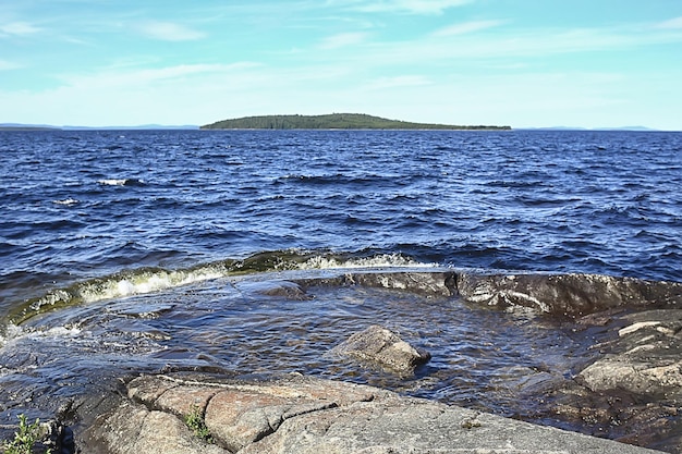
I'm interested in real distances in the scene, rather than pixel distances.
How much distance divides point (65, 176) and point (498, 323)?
1458 inches

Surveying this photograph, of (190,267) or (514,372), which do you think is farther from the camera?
(190,267)

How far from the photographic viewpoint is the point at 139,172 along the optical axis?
44.1 metres

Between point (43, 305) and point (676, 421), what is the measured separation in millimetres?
13348

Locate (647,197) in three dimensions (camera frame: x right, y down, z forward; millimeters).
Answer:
(16377, -1571, 29641)

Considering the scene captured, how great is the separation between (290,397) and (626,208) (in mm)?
24289

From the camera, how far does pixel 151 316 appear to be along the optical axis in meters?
11.7

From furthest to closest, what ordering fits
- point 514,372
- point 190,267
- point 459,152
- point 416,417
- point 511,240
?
point 459,152, point 511,240, point 190,267, point 514,372, point 416,417

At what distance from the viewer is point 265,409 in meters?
6.41

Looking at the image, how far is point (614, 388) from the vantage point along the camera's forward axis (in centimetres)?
823

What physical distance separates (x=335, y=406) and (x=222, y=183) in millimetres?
32132

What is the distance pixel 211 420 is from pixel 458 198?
999 inches

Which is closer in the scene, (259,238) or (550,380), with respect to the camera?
(550,380)

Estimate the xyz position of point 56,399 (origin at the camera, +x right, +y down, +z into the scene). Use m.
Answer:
(-3.92, 2.37, 7.63)

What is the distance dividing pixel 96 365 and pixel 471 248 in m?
13.5

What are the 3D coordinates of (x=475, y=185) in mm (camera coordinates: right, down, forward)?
(8666, -2666, 35750)

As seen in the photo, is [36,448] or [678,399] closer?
[36,448]

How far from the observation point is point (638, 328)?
33.5 ft

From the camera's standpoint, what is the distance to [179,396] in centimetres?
700

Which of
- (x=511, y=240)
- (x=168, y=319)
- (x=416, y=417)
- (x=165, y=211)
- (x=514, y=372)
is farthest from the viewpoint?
(x=165, y=211)

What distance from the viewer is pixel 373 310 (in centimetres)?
1230

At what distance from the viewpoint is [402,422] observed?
595 centimetres

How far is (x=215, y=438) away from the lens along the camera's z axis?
6.23m
